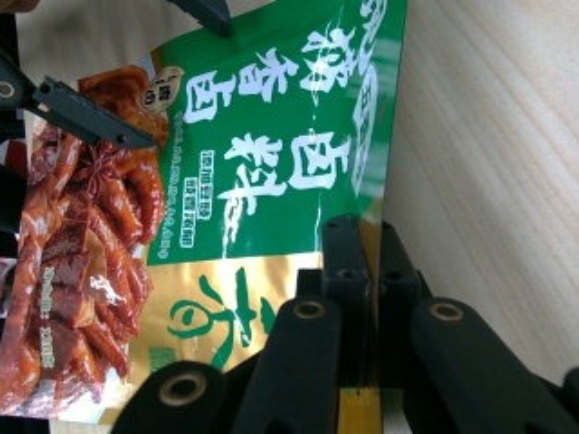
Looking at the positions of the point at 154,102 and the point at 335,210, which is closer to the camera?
the point at 335,210

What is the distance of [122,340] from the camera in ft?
0.519

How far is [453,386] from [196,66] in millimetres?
159

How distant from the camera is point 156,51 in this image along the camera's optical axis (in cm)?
18.9

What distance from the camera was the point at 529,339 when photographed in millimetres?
98

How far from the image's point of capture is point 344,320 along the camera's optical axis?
3.01 inches

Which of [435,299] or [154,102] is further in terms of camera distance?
[154,102]

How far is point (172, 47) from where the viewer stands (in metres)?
0.183

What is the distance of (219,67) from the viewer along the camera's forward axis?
0.161 metres

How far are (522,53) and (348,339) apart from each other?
0.099m

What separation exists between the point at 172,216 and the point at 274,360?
0.352 feet

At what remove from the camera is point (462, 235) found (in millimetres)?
111

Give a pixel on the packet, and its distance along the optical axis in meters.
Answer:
(294, 154), 0.135 meters

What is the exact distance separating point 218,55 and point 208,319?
10.6 centimetres

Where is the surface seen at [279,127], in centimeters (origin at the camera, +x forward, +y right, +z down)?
(14.0, -0.3, -3.2)

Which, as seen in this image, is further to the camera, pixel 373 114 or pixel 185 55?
pixel 185 55

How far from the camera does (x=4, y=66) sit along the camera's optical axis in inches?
5.24

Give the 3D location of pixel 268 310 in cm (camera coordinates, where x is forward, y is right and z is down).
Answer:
(13.1, -0.7, 3.1)
